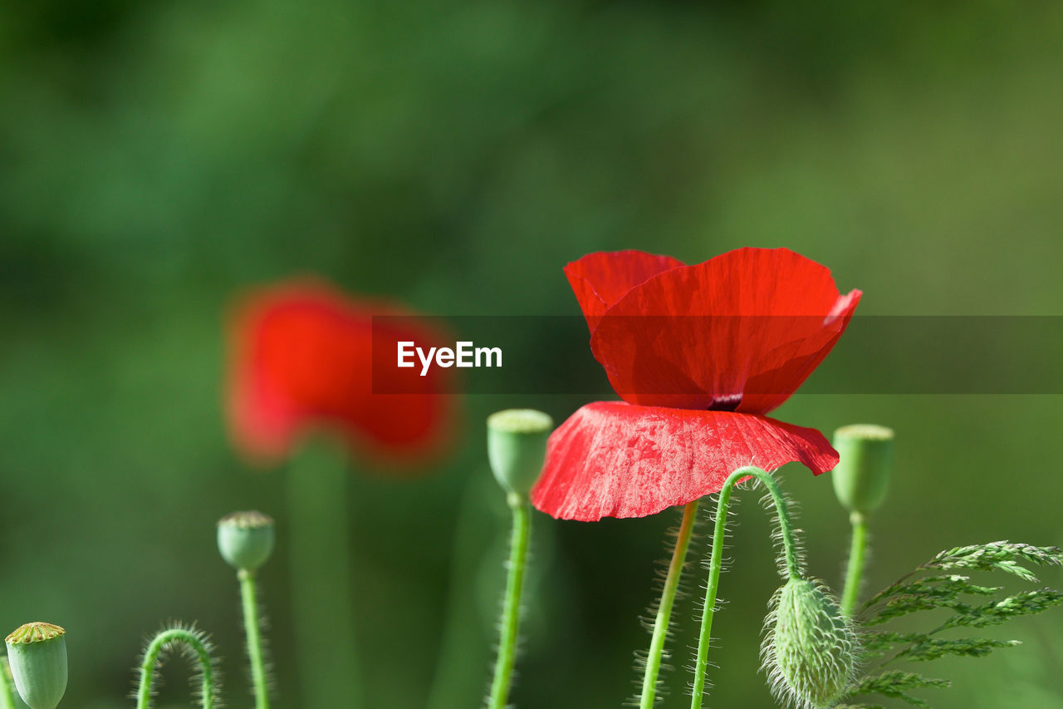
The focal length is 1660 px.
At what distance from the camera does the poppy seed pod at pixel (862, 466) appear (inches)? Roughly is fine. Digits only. 14
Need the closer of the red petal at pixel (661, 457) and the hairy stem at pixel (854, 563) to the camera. red petal
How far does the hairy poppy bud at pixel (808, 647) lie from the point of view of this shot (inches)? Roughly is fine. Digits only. 11
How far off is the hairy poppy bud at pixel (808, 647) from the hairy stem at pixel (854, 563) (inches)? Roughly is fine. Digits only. 2
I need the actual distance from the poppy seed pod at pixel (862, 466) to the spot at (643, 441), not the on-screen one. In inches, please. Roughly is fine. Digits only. 3
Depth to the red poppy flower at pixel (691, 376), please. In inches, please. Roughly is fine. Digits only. 12
